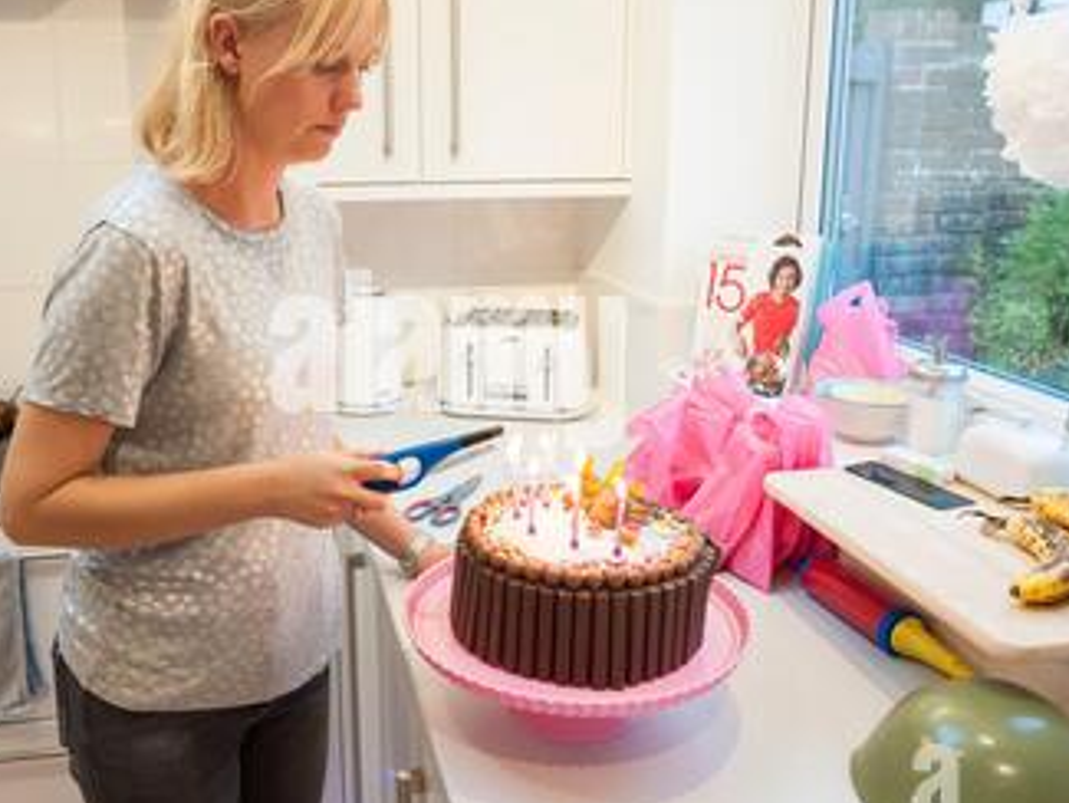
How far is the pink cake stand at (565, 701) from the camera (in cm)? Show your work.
Edges: (404, 621), (747, 647)
True span across the line of sight ≈ 28.9 cm
Span in the image = √((747 − 404)² + (647 − 621)²) = 344 px
Focal length ≈ 1040 px
Depth = focal length × true span ÷ span in the image = 1040 × 28.9 ÷ 344 = 87.4 cm
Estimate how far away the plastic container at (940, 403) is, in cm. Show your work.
Edges: (933, 348), (928, 457)
True span across the line of sight ≈ 14.2 cm
Span in the image = √((933 − 928)² + (457 − 348)²) = 109 px
Depth = focal length × true span ÷ span in the image = 1040 × 14.2 ÷ 109 = 135.5 cm
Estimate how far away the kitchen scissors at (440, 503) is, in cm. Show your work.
Edges: (404, 513), (482, 480)
True span across the line of sight ≈ 11.2 cm
Span in the image = √((482 − 404)² + (513 − 480)²) = 85 px
Depth = focal length × true span ÷ span in the image = 1040 × 11.2 ÷ 85 = 137.0 cm
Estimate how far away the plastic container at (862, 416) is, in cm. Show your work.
Edges: (816, 398), (910, 398)
True span across the line of sight ≈ 12.7 cm
Span in the image = 910 − 816 = 94 px
Depth = focal length × true span ÷ span in the image = 1040 × 12.7 ÷ 94 = 140.5 cm
